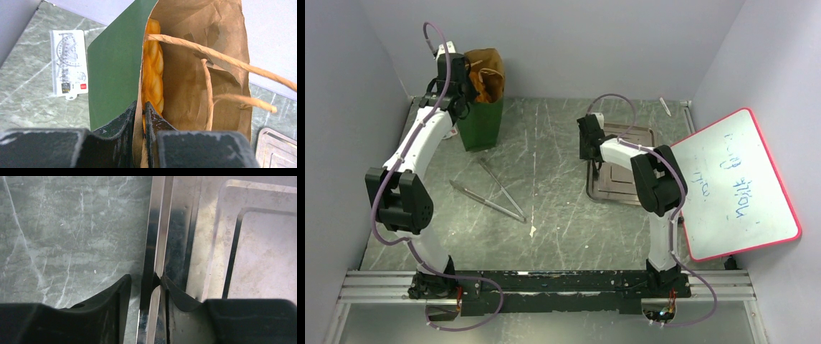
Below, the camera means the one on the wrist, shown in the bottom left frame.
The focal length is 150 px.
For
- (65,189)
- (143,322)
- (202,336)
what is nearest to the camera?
(202,336)

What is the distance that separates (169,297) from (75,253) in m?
0.107

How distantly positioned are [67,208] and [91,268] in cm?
6.0

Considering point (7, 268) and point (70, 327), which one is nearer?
point (70, 327)

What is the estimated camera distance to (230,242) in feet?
0.483

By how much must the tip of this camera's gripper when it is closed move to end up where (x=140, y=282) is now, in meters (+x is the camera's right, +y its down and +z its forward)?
(-0.005, 0.005, 0.005)

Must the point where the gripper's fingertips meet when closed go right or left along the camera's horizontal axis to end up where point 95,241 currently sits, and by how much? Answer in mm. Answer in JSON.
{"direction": "left", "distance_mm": 48}

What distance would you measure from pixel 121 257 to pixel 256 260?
0.135 metres

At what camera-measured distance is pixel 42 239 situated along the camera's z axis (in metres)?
0.145

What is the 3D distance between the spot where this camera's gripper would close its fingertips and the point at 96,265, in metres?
0.050

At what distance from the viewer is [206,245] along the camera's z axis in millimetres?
148

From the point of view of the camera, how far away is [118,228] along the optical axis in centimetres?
14.5

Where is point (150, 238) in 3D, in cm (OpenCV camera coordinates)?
(-0.1, -2.0, 14.4)

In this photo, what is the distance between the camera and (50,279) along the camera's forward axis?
5.98 inches

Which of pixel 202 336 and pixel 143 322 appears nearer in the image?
pixel 202 336

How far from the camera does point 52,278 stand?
152 millimetres

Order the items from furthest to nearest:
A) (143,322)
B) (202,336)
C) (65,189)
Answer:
(143,322)
(65,189)
(202,336)

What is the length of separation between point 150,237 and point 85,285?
81mm

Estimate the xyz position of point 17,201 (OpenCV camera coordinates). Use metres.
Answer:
(-0.124, -0.054, 0.139)

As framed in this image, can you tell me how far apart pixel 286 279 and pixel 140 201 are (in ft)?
0.549

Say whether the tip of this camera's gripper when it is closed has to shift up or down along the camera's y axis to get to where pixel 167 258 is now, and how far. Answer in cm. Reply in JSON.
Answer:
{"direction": "up", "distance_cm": 2.0}

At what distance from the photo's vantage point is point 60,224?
143 mm

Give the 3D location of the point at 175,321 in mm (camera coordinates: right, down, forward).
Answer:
(10, 25, 62)

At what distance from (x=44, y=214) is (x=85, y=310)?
12.5 centimetres

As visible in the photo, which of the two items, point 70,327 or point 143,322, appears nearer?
point 70,327

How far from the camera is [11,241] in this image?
0.145 m

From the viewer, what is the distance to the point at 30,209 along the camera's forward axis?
14.1cm
